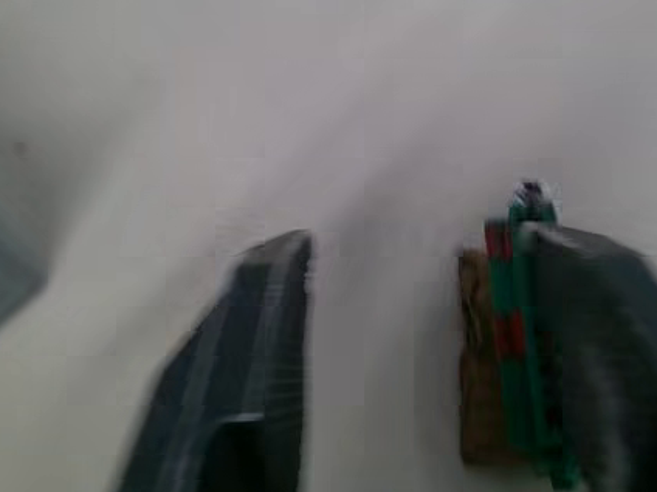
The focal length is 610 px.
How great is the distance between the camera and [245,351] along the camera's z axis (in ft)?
0.22

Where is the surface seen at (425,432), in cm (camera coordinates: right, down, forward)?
(1.7, 3.3, 10.9)

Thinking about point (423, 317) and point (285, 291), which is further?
point (423, 317)

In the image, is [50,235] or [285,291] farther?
[50,235]

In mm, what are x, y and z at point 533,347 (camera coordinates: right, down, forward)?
(33, 16, 96)

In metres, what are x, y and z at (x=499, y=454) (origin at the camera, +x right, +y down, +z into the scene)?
(0.029, 0.035, 0.103)

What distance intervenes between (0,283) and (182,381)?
9.2 cm

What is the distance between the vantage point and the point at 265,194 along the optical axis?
0.483 ft

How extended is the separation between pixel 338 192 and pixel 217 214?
0.095 ft

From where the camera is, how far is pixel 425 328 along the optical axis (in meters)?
0.12

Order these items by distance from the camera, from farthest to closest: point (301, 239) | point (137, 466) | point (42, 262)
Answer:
point (42, 262)
point (301, 239)
point (137, 466)

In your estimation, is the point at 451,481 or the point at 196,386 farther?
the point at 451,481

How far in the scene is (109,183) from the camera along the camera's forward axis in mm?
156

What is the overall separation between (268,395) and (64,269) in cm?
9.7

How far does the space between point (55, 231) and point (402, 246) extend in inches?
3.25

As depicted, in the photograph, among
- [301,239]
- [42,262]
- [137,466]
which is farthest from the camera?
[42,262]

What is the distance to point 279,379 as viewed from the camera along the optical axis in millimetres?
67

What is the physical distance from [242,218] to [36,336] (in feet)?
0.17

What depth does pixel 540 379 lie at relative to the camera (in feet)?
0.31

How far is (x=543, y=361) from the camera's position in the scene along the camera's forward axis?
0.10 metres

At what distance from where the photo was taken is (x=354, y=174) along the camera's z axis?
0.15m

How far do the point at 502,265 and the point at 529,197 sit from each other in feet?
0.07

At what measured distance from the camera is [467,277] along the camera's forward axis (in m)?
0.12
